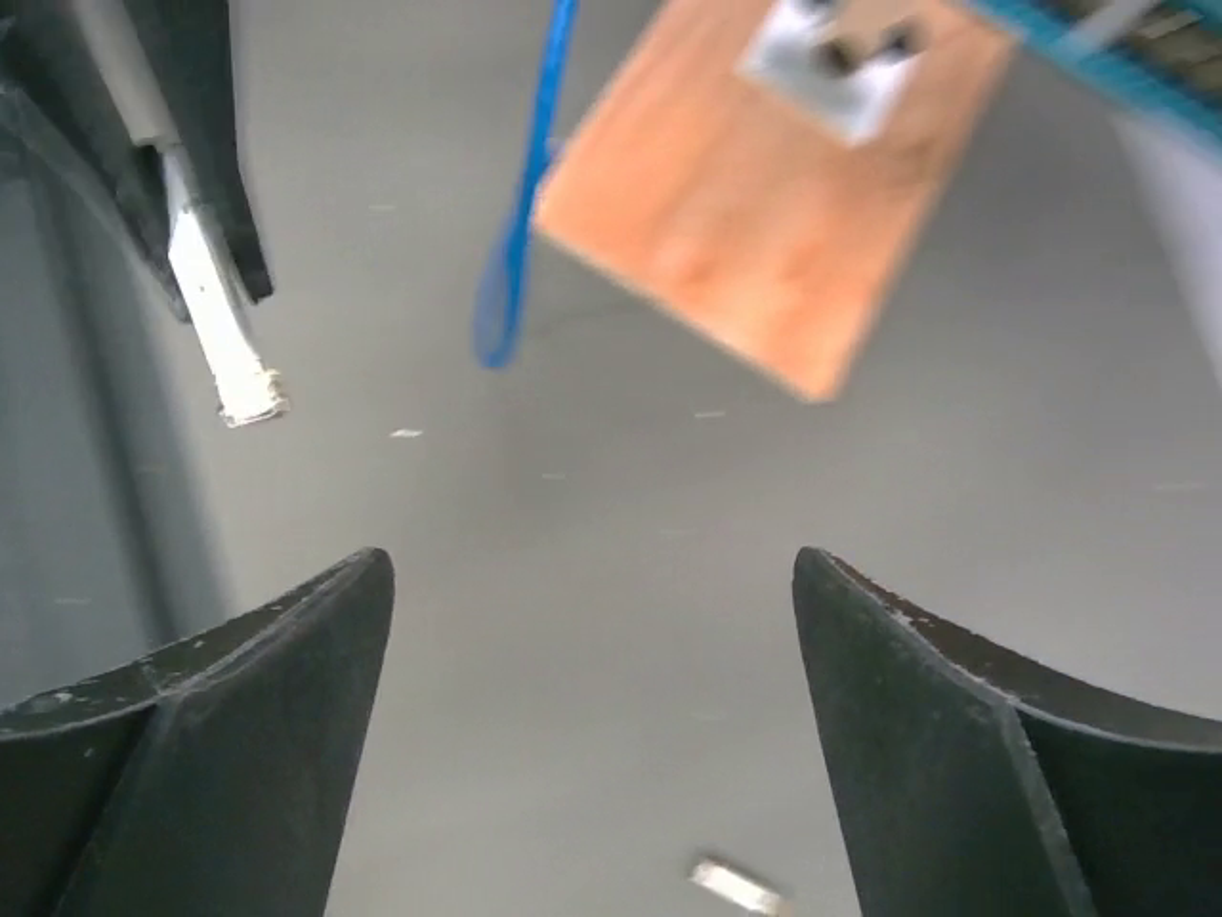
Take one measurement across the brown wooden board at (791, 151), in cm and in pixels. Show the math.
True size ≈ 22.7 cm
Edge pixels: (626, 60), (922, 224)
Size in pixels = √((922 - 626)² + (224 - 60)²) = 338 px
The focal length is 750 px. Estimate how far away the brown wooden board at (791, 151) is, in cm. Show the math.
Distance = focal length × true size / size in pixels = 750 × 22.7 / 338 = 50.4 cm
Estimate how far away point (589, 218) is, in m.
0.468
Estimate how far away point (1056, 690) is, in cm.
8.8
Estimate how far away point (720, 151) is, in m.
0.490
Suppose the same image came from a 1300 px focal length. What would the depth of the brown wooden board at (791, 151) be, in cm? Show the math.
Distance = focal length × true size / size in pixels = 1300 × 22.7 / 338 = 87.3 cm
